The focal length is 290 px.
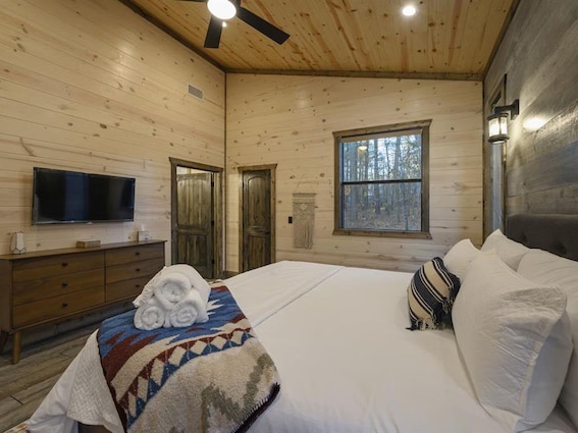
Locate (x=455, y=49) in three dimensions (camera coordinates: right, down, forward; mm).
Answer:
(1789, -1793, 3003)

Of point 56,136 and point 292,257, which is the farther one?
point 292,257

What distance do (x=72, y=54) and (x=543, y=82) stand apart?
417 cm

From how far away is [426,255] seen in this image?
3.72 meters

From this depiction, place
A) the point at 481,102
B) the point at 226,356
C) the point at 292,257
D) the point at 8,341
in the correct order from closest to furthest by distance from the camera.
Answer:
the point at 226,356 → the point at 8,341 → the point at 481,102 → the point at 292,257

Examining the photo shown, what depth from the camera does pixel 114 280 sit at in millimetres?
3130

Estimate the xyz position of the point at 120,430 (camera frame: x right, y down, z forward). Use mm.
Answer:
(-606, 776, 1081)

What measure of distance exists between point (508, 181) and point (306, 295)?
193 centimetres

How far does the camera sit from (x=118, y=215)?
11.5 feet

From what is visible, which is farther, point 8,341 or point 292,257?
point 292,257

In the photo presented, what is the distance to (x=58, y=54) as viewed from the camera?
9.99 ft

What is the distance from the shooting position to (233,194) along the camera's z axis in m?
5.22

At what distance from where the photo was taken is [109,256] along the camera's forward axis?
10.1 feet

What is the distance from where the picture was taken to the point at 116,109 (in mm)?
3581

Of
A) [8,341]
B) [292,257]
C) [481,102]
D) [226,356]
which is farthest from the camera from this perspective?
[292,257]

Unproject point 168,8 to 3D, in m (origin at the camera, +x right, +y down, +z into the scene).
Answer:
(-1.46, -2.55, 3.62)

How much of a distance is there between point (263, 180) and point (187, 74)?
77.2 inches

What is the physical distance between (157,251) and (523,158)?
377 cm

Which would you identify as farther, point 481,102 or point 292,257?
point 292,257

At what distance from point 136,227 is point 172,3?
2.74 m

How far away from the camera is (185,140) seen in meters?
4.47

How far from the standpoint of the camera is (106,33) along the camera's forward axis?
11.3ft

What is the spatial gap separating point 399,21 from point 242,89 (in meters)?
3.02
